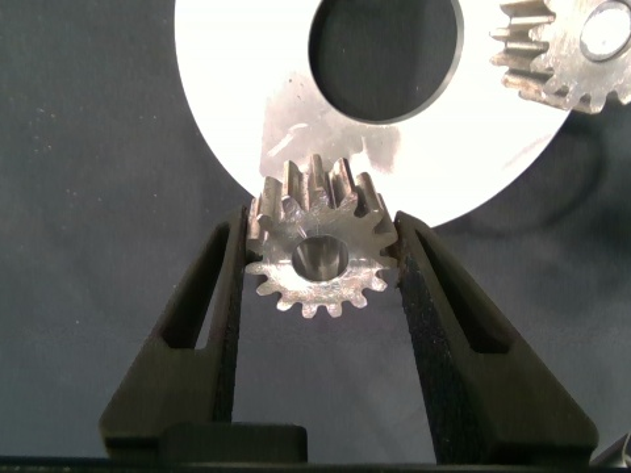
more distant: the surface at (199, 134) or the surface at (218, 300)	the surface at (199, 134)
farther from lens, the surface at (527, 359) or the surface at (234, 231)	the surface at (234, 231)
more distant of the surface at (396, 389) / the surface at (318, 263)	the surface at (396, 389)
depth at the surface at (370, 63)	15.0 cm
